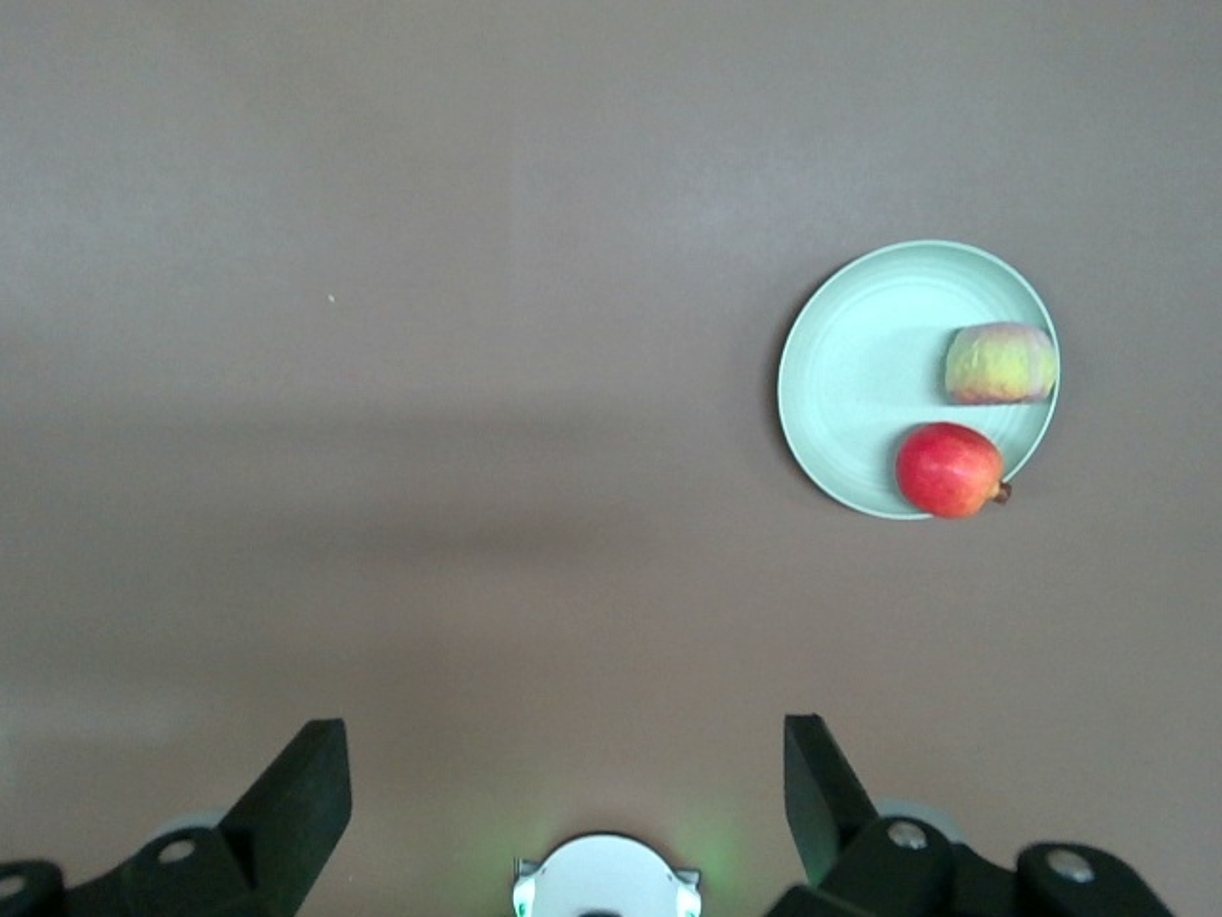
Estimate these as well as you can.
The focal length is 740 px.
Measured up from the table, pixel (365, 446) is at 0 mm.
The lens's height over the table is 629 mm.
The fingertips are 483 mm off the table.
